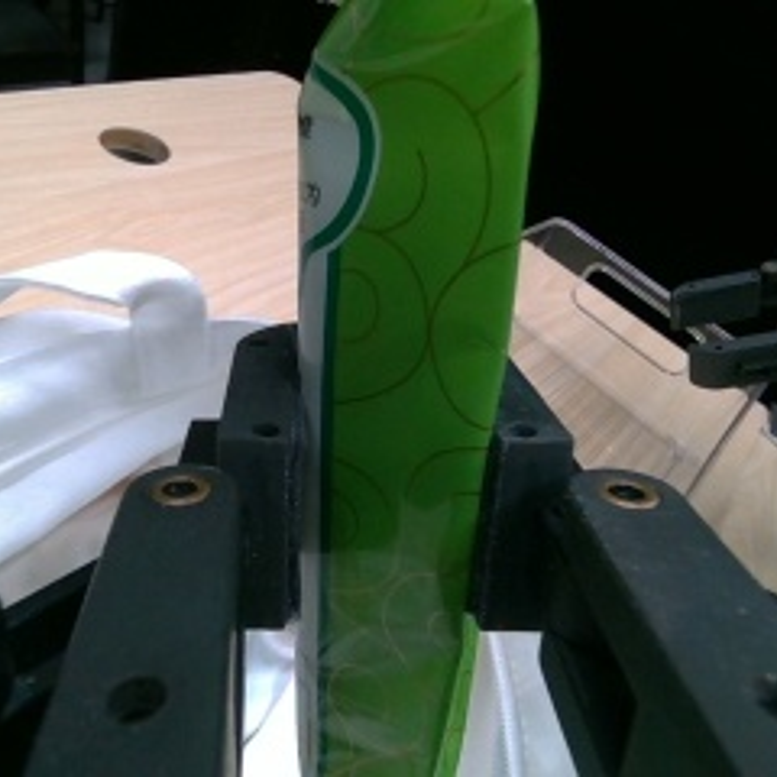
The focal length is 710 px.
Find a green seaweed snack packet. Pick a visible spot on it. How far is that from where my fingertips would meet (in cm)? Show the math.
Where the fingertips would meet: at (379, 401), depth ≈ 11.2 cm
Green seaweed snack packet: at (419, 85), depth ≈ 6.7 cm
Forward = object depth − fingertip depth = 6.7 − 11.2 = -4.5 cm
Right of the fingertips ≈ 0.0 cm
Down from the fingertips ≈ -3.1 cm
Straight-line distance = √(forward² + right² + down²) = √((-4.5)² + 0.0² + (-3.1)²) = 5.5 cm
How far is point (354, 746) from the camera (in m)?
0.097
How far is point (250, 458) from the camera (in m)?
0.082
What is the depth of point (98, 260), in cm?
20.1
